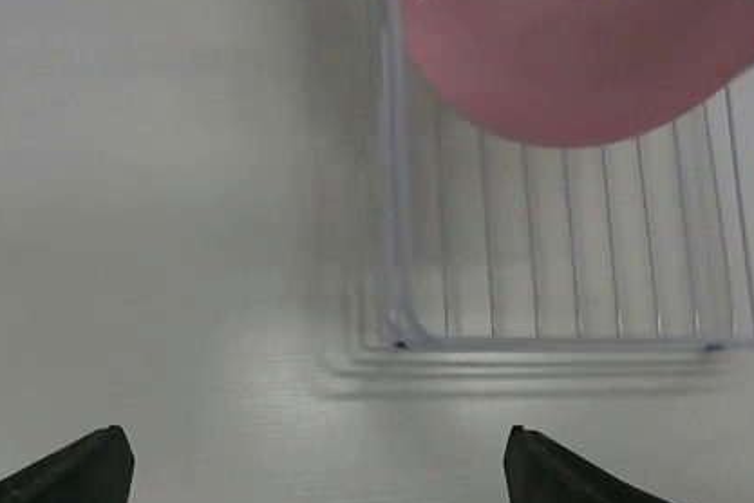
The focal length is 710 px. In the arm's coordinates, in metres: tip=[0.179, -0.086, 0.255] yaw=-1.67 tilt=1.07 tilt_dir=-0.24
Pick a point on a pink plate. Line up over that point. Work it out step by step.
Pink plate: pixel (563, 31)
Where the gripper would land: (217, 468)
Error right in the picture ≈ 0.148 m
Error up in the picture ≈ 0.204 m
Picture right, in the arm's axes = (cos(yaw), sin(yaw)) = (cos(-1.67), sin(-1.67)) = (-0.099, -0.995)
Picture up, in the arm's axes = (-sin(yaw), cos(yaw)) = (0.995, -0.099)
Move = error right × picture right + error up × picture up = 0.148 × (-0.099, -0.995) + 0.204 × (0.995, -0.099) = (0.188, -0.167) m
New position = tip + move = (0.179, -0.086) + (0.188, -0.167) = (0.367, -0.253) m
Distance to move = √(0.188² + (-0.167)²) = 0.251 m
Lined up already (within 0.02 m)? 0.251 ≥ 0.02, so no
